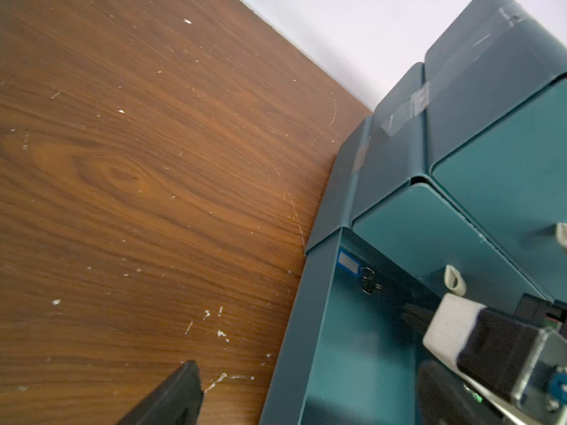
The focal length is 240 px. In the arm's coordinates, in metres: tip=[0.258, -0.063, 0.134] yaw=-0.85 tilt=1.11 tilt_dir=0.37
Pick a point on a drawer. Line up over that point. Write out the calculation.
Drawer: pixel (414, 227)
Going straight down, the gripper lands at: (218, 373)
Gap right in the image ≈ 0.097 m
Gap up in the image ≈ 0.091 m
Image right, in the arm's axes = (cos(yaw), sin(yaw)) = (cos(-0.85), sin(-0.85)) = (0.660, -0.751)
Image up, in the arm's axes = (-sin(yaw), cos(yaw)) = (0.751, 0.660)
Move = gap right × image right + gap up × image up = 0.097 × (0.660, -0.751) + 0.091 × (0.751, 0.660) = (0.132, -0.013) m
Goal = tip + move = (0.258, -0.063) + (0.132, -0.013) = (0.390, -0.076) m
Length of the move = √(0.132² + (-0.013)²) = 0.133 m
Lined up before moving (within 0.02 m)? 0.133 ≥ 0.02, so no
